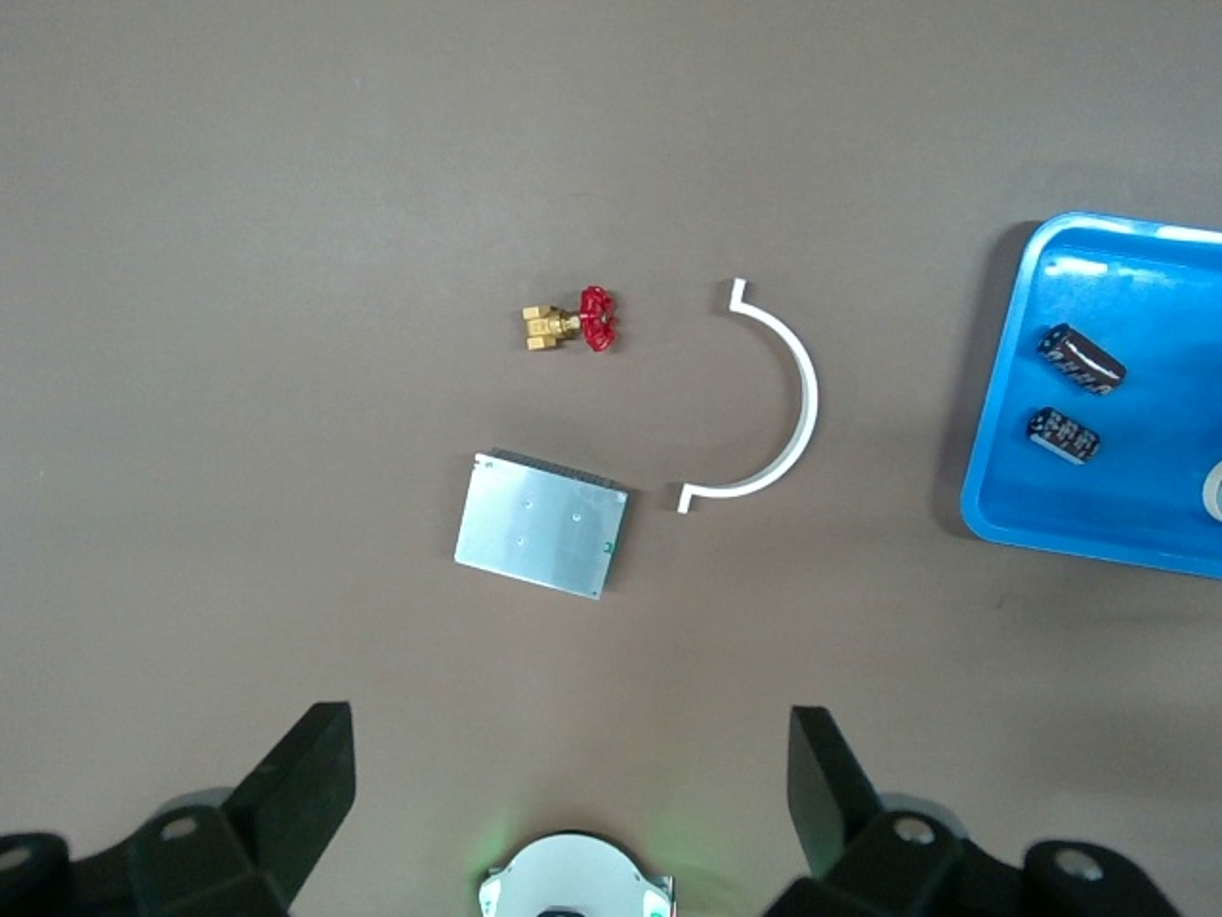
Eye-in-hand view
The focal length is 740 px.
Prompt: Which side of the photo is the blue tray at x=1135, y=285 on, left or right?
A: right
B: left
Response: A

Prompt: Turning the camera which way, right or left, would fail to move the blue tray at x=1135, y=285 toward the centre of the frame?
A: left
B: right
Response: A

